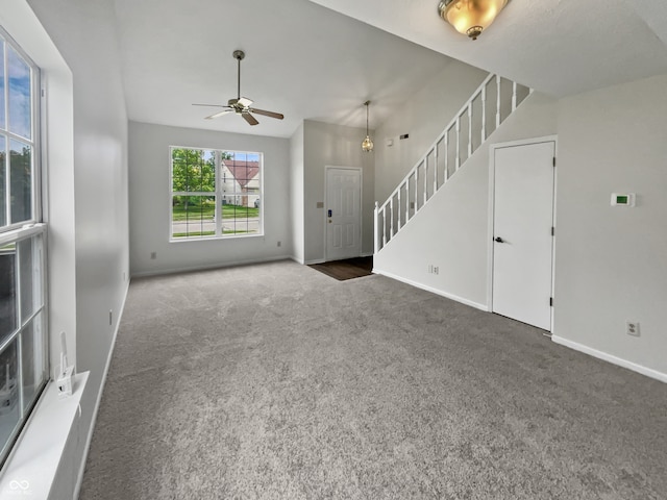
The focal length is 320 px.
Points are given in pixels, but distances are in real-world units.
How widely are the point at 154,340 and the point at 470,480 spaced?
9.57ft

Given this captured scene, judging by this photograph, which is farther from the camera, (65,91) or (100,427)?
(100,427)

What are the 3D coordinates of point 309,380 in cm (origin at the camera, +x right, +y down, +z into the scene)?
(-19, 100, 246)

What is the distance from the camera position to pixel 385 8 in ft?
6.33

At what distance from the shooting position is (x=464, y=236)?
13.6 ft

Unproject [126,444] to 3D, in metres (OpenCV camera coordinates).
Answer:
(-1.16, 1.09, 1.80)

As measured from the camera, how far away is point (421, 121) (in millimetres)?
6160

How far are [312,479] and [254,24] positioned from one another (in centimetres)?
444

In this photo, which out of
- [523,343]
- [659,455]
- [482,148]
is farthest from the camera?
[482,148]

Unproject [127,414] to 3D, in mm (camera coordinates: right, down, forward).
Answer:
(-1315, 1049, 2053)

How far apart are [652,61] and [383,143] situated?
199 inches

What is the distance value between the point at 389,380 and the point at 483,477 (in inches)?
36.5

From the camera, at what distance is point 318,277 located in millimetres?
5586

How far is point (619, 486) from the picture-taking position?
1537 millimetres

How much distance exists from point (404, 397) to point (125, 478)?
1.66 meters

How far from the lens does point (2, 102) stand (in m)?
1.14

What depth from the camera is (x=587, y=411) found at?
82.0 inches

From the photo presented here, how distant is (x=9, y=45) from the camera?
118cm

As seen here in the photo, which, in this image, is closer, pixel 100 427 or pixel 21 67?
pixel 21 67

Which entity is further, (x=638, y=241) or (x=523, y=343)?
(x=523, y=343)

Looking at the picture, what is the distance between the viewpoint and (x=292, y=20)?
12.5 feet

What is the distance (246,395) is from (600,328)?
3.03 metres

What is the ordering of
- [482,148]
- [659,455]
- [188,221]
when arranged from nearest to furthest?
[659,455], [482,148], [188,221]
